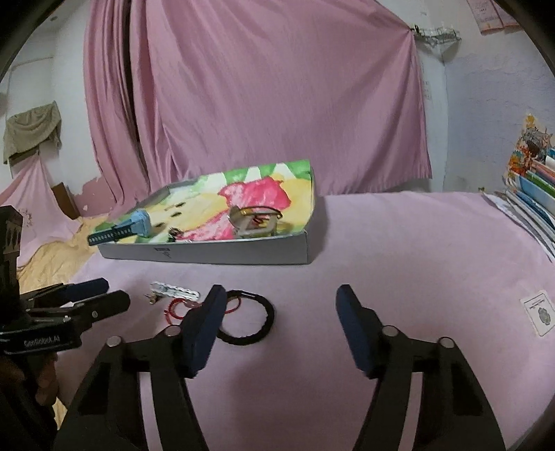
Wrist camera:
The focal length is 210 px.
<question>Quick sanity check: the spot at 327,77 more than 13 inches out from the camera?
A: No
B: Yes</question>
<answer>B</answer>
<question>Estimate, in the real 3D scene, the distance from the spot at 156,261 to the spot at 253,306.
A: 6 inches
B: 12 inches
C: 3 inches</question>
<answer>A</answer>
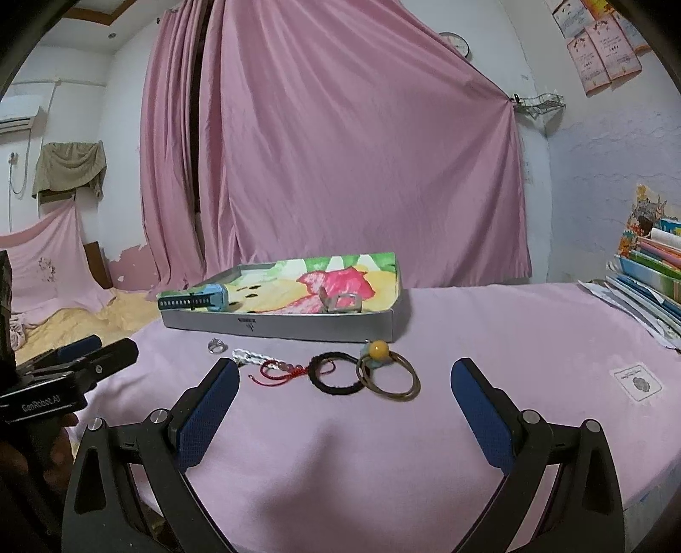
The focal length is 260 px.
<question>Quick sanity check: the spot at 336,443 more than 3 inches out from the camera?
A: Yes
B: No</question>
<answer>A</answer>
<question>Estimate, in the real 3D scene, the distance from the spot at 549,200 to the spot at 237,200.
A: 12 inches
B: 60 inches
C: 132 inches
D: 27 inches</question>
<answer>B</answer>
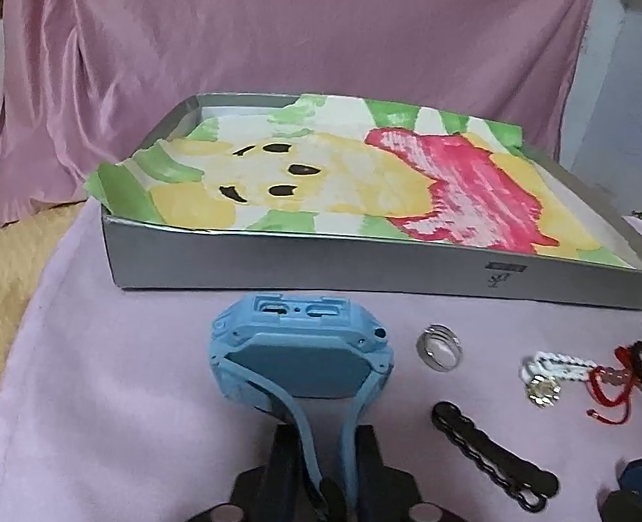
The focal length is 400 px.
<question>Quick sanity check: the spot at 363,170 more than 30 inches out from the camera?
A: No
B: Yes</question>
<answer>A</answer>
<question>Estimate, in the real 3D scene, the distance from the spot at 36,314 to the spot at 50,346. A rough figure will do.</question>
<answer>1 inch</answer>
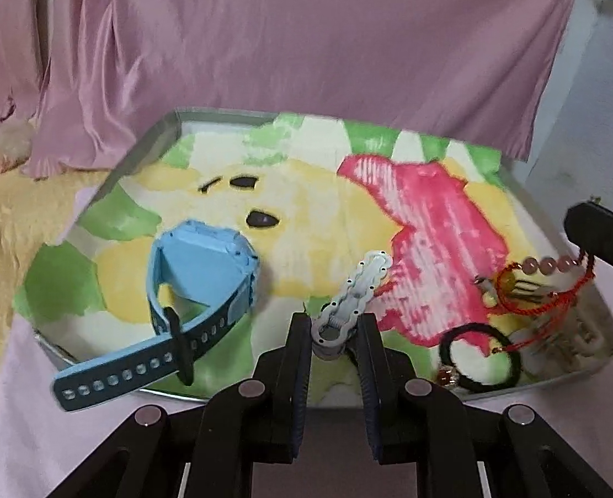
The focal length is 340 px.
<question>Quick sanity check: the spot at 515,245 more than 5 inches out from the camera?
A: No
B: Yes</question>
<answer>B</answer>
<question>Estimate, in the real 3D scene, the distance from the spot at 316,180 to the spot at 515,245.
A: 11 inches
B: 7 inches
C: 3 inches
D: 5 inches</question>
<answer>B</answer>
